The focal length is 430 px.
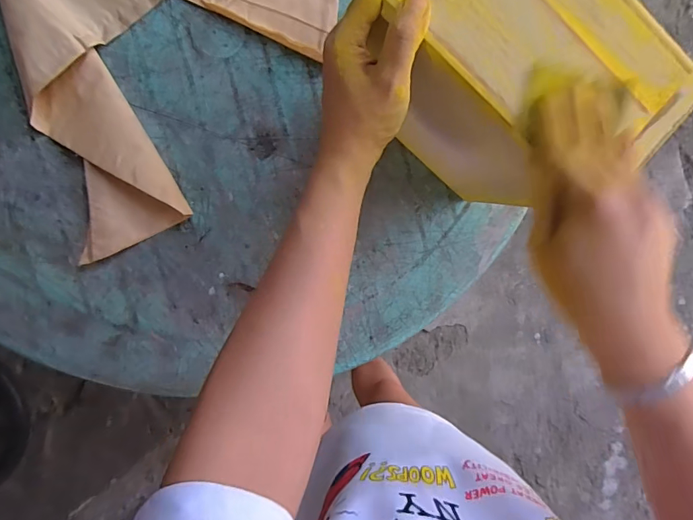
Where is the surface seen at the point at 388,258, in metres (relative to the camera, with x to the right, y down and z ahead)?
(0.054, -0.003, 0.551)

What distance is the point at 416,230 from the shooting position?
1.802 feet

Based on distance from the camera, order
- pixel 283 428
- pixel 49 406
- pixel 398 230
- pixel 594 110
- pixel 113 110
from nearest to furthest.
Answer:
1. pixel 283 428
2. pixel 594 110
3. pixel 113 110
4. pixel 398 230
5. pixel 49 406

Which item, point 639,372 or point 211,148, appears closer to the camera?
point 639,372

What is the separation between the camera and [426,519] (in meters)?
0.290

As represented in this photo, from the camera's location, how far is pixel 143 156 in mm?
468

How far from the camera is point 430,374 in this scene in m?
1.341

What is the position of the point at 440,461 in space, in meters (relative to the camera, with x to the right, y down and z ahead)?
(0.079, 0.167, 0.367)

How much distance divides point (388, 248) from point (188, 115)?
293 mm

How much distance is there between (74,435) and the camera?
121.8 centimetres

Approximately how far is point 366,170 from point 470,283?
31.9 centimetres

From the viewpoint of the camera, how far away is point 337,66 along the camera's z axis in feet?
0.928

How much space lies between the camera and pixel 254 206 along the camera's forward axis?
20.60 inches

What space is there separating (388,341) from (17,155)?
49.4 cm

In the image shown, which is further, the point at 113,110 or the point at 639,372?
the point at 113,110

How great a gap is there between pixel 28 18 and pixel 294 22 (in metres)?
0.279

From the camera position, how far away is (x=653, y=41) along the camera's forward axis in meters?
0.288

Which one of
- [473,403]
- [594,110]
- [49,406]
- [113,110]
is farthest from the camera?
[473,403]

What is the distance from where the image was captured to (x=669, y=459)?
0.265m

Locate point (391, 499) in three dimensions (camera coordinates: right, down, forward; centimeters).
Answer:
(3.1, 16.4, 30.5)

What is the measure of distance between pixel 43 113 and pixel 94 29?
10.9cm

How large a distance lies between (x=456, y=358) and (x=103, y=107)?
1.176 metres

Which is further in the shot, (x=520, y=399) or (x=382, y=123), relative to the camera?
(x=520, y=399)
